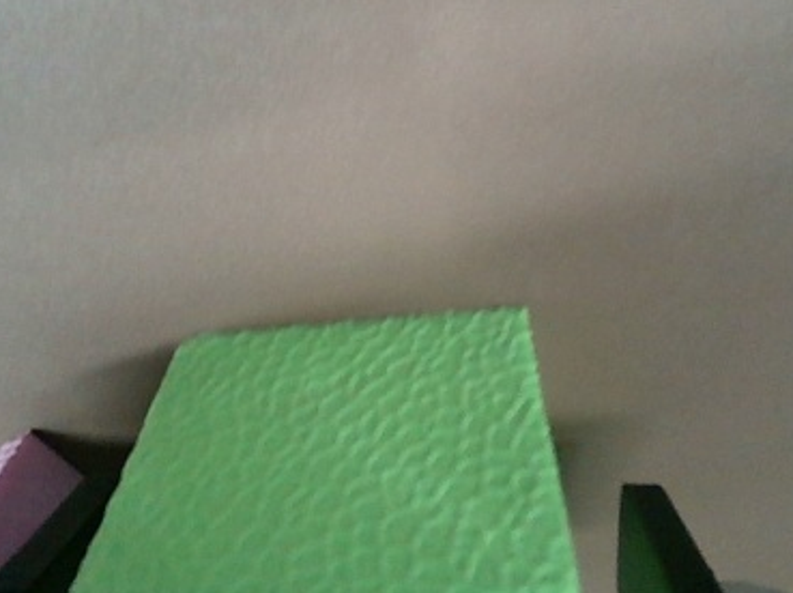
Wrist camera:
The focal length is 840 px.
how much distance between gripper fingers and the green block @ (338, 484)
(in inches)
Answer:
2.5 inches.
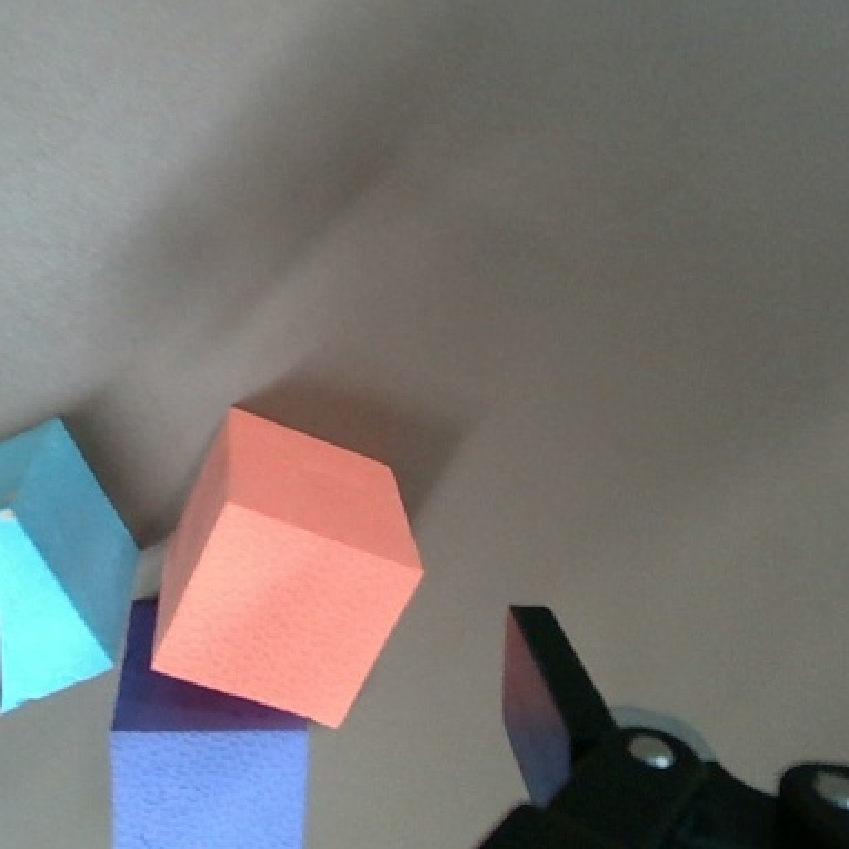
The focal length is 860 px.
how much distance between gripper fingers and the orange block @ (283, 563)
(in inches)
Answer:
2.7 inches.
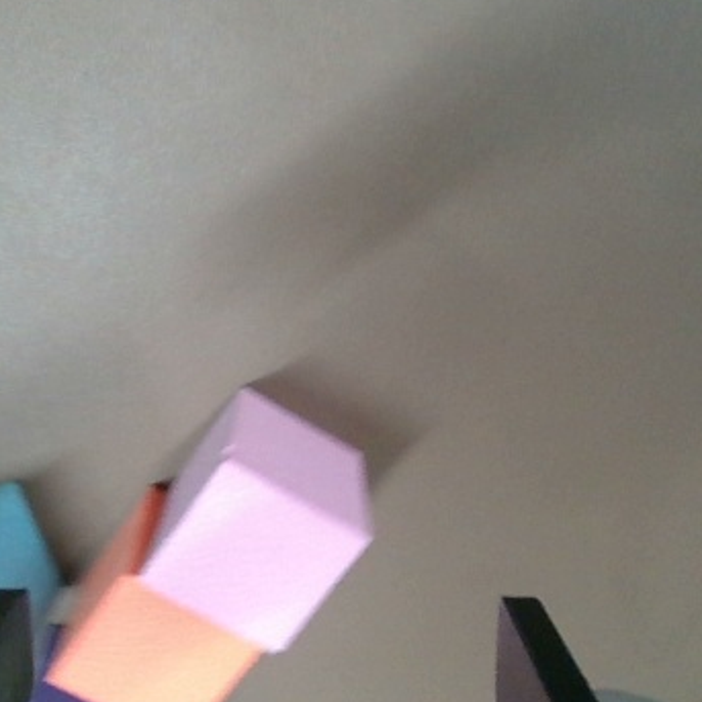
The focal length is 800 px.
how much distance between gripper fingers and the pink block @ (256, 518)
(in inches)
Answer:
4.4 inches.
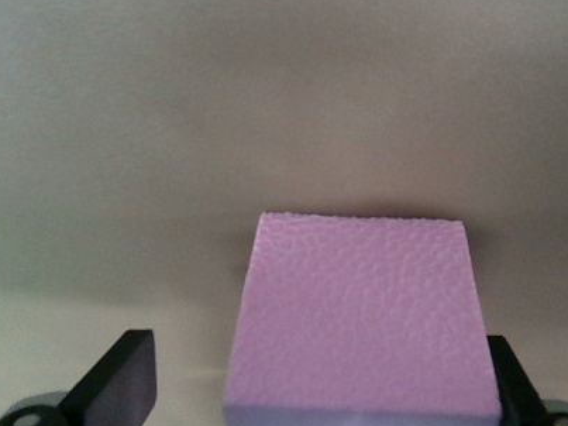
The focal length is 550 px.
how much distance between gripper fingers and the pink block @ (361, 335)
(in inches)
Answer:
1.9 inches.
